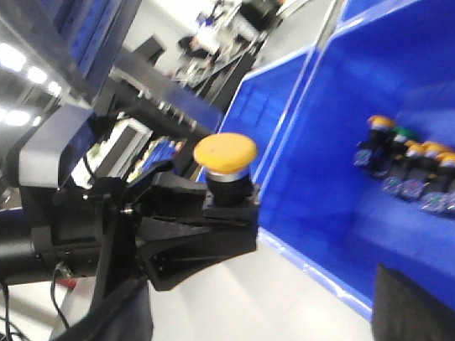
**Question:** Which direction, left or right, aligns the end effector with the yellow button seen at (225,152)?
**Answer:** Left.

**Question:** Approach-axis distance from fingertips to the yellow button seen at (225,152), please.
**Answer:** Around 14.2 centimetres.

